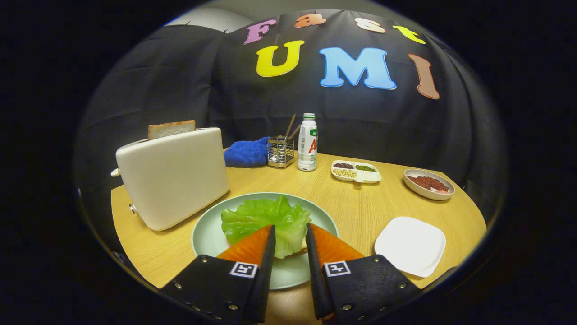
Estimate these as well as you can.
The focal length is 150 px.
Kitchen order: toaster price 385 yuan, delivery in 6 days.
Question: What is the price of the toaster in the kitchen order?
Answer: The toaster's price is 385 yuan.

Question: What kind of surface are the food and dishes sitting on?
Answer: They are sitting on a light wooden table.

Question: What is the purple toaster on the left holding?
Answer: The toaster is white, not purple, and it has a slice of bread sticking out of the top.

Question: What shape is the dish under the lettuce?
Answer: The dish under the lettuce is round.

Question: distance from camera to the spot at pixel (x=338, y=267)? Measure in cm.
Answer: 6.1

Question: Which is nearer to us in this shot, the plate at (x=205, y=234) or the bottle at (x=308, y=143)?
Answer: plate

